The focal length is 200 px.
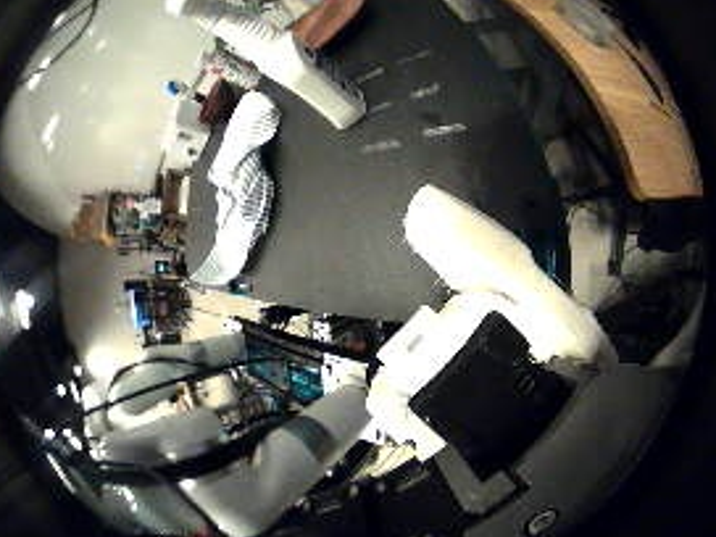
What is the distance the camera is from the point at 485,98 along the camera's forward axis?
0.149m

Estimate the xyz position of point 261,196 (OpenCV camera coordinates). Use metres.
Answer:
(-0.177, -0.131, 0.323)

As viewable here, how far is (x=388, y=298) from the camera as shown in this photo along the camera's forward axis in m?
0.232

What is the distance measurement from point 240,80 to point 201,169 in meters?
0.434

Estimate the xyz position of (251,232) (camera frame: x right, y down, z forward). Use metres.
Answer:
(-0.190, -0.061, 0.319)

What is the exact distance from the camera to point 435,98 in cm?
17.8

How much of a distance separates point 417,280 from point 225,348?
60.2 centimetres

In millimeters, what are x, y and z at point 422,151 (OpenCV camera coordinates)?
(76, -131, 197)

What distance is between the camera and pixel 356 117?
224mm

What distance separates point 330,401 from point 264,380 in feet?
1.103

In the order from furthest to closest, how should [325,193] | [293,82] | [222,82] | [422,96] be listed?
[222,82] > [325,193] > [422,96] > [293,82]

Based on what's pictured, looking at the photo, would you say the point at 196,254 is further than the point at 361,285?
Yes

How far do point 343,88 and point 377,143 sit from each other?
83 millimetres

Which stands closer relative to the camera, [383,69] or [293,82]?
[293,82]

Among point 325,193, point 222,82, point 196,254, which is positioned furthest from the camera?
point 196,254

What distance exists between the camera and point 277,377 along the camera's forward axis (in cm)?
47.0

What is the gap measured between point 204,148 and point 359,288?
932mm

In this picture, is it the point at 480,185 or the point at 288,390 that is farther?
the point at 288,390

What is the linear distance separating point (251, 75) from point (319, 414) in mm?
825

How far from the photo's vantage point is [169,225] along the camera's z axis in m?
1.130

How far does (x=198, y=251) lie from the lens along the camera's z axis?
59.3cm

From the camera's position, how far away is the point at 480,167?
0.552ft

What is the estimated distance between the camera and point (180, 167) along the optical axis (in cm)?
111.3
